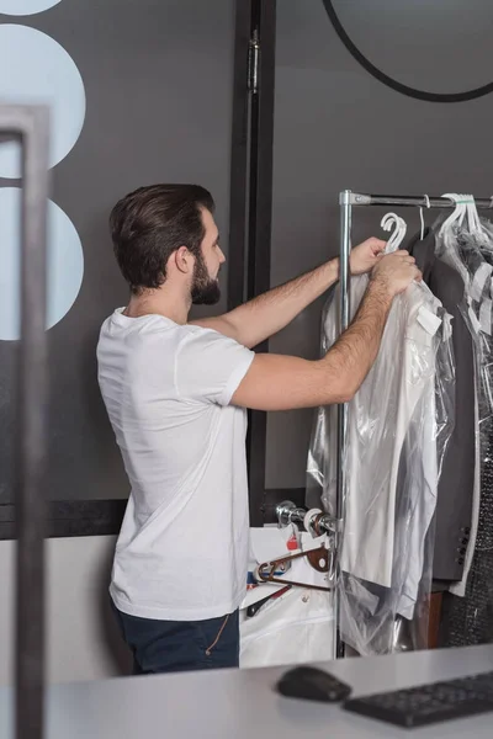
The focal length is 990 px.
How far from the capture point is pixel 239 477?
7.53 ft

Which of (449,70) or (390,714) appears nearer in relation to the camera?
(390,714)

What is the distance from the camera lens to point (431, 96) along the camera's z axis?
10.3ft

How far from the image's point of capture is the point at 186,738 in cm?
107

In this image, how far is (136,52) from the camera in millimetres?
2809

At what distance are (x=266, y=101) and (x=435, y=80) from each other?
61cm

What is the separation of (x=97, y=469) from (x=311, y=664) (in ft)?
5.23

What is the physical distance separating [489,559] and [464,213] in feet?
2.93

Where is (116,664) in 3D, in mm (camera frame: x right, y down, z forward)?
(-364, 826, 2783)

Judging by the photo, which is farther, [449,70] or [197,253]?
[449,70]

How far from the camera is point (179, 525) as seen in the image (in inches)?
86.0

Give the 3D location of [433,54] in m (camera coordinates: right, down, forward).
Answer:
(0.59, -1.00, 3.16)

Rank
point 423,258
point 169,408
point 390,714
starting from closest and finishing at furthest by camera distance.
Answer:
1. point 390,714
2. point 169,408
3. point 423,258

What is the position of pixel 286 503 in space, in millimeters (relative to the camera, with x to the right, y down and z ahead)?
(118, 395, 2939)

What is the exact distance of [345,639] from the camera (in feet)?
8.68

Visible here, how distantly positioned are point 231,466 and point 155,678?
993 mm

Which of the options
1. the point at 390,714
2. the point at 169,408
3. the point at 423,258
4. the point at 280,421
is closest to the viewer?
the point at 390,714

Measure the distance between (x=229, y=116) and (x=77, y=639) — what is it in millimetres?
1561

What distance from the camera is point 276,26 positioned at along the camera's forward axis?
9.74ft

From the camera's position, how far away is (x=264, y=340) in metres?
2.92

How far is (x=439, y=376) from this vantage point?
243 centimetres

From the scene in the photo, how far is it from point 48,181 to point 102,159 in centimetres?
215

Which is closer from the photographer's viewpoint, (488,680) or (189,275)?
(488,680)
